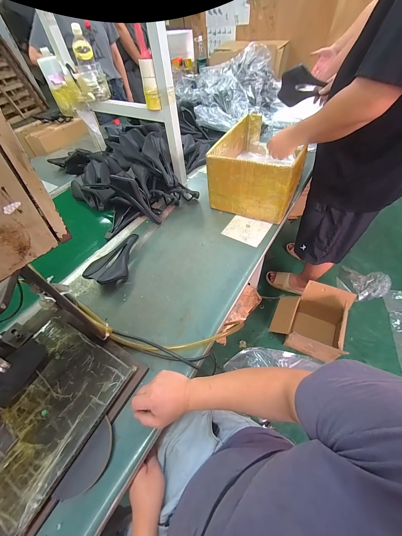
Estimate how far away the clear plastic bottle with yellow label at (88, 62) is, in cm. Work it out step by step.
Opposite edges: (74, 22), (100, 100)
Actual size ≈ 33.3 cm
Apparent size = √((100 − 74)² + (100 − 22)²) = 82 px
Focal length ≈ 210 px
Distance = focal length × actual size ÷ apparent size = 210 × 33.3 ÷ 82 = 85.3 cm
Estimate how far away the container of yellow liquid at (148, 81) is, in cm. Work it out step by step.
Opposite edges: (144, 58), (155, 111)
Actual size ≈ 19.0 cm
Apparent size = √((155 − 144)² + (111 − 58)²) = 54 px
Distance = focal length × actual size ÷ apparent size = 210 × 19.0 ÷ 54 = 73.9 cm
